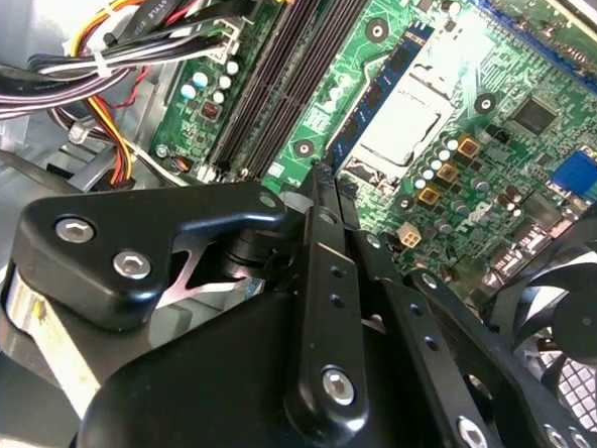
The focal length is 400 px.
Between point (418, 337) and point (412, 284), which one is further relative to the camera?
point (412, 284)

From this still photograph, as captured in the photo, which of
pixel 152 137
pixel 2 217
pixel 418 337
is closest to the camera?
pixel 418 337

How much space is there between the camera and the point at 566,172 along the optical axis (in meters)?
0.240

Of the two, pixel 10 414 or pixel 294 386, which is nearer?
pixel 294 386

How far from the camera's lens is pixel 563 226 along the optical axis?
225 millimetres

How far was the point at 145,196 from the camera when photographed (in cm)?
9.1

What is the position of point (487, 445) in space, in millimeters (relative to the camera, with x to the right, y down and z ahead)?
(31, 36, 65)

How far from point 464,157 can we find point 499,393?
17.7 cm

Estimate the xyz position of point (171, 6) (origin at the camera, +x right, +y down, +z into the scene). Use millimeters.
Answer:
(-48, -82, 148)

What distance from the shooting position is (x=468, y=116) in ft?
0.746

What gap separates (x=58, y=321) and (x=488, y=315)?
226 mm

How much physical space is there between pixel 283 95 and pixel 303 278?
15.3cm

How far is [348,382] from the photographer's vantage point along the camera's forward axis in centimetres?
6.5

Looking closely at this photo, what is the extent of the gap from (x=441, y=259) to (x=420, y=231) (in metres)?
0.031

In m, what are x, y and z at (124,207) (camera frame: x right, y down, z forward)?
(-0.037, -0.004, 0.084)

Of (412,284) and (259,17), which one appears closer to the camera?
(412,284)

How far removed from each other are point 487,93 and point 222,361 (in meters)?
0.216

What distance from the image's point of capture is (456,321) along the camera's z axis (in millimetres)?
106

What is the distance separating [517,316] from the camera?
22.2 centimetres

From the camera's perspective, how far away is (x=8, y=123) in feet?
0.606

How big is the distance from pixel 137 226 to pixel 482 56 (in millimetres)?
203

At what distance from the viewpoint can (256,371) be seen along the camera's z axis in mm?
67

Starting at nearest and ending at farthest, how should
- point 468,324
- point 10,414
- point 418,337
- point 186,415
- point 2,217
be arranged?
point 186,415 → point 418,337 → point 468,324 → point 2,217 → point 10,414
